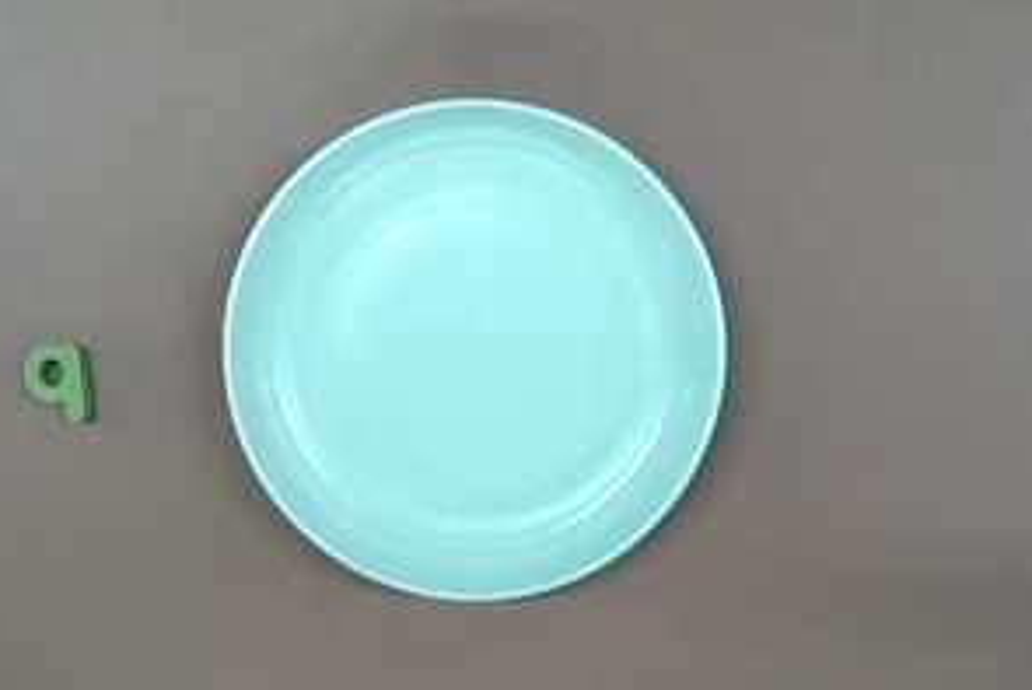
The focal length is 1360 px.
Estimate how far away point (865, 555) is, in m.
0.571
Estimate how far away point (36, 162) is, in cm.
55.5
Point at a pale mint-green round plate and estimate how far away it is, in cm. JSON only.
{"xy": [474, 337], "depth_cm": 55.7}
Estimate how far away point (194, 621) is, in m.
0.581
